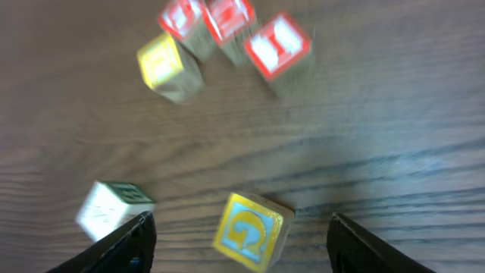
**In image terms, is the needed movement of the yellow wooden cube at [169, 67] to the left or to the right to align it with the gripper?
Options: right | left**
right

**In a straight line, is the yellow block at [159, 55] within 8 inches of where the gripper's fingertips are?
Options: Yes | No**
Yes

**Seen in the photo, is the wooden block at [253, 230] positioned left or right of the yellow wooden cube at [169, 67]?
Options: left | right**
right

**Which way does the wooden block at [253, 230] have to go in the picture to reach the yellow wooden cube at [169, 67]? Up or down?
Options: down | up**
up

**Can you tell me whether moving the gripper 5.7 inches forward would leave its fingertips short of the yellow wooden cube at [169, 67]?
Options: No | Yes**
No

